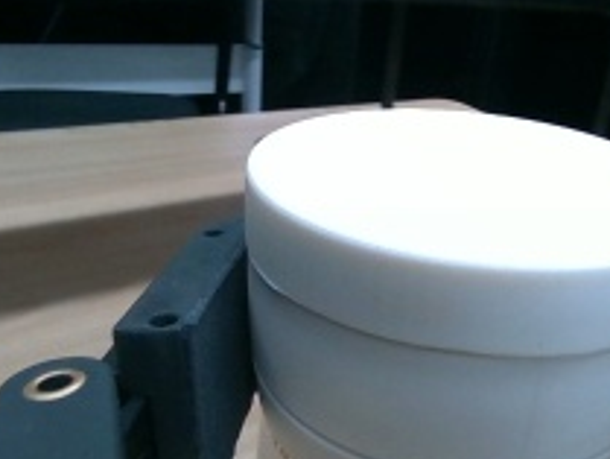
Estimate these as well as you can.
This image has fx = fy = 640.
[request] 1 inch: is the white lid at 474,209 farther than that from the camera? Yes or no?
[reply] yes
